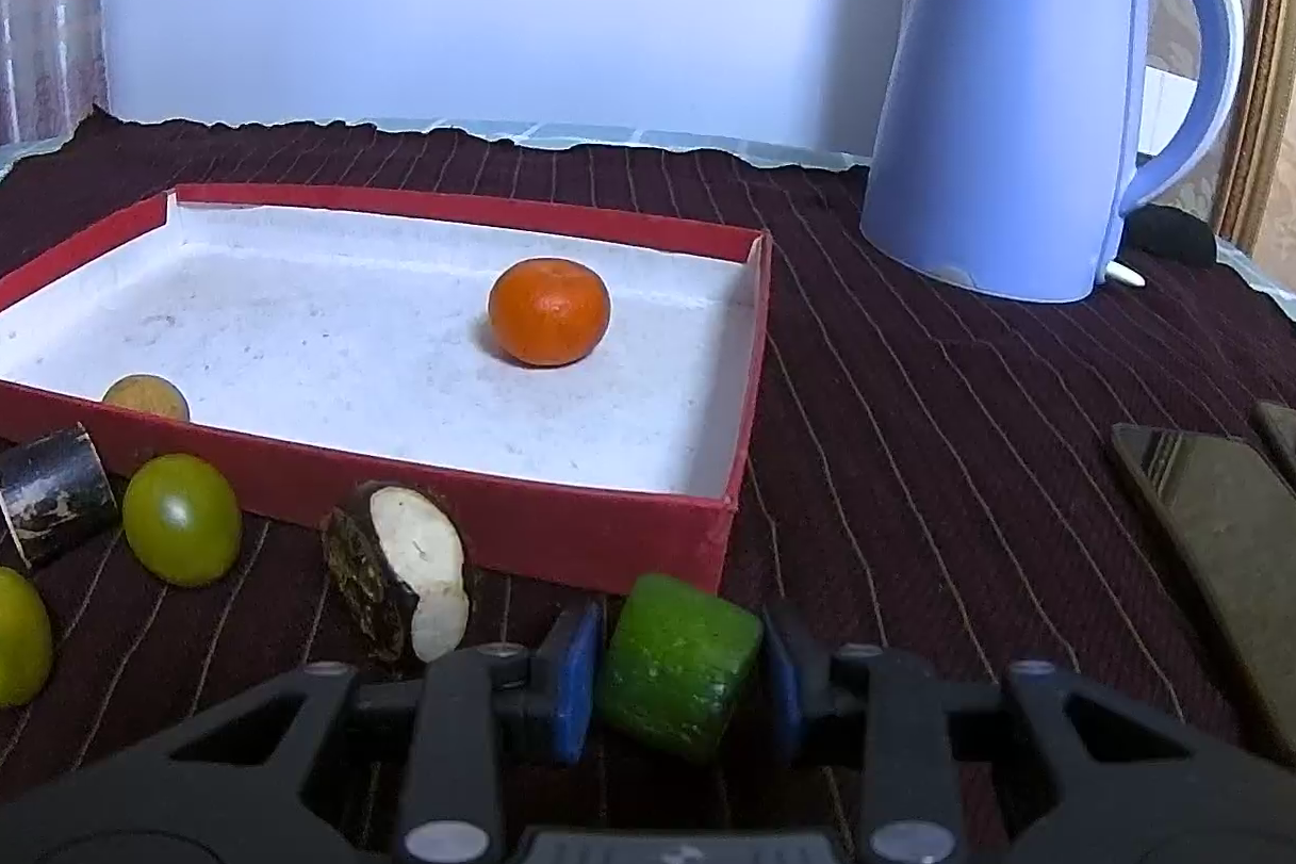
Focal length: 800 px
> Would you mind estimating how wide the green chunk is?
0.9in
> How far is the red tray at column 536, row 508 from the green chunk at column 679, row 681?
2.5in
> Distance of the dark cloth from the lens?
9.5in
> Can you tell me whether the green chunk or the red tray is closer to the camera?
the green chunk
